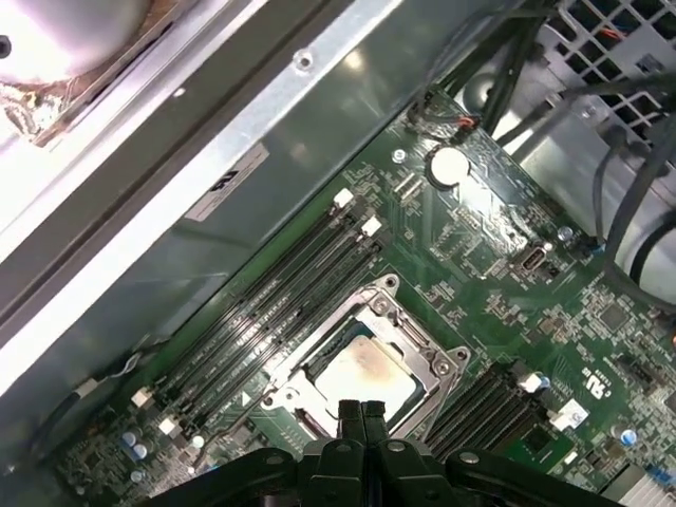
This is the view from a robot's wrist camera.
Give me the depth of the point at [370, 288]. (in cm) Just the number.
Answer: 22
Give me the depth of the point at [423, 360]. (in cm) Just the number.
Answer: 22
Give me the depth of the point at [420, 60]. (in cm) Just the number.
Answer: 18
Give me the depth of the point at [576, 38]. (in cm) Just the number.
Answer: 22
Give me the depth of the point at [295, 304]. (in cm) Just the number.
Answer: 23
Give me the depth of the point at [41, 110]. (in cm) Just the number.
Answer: 25
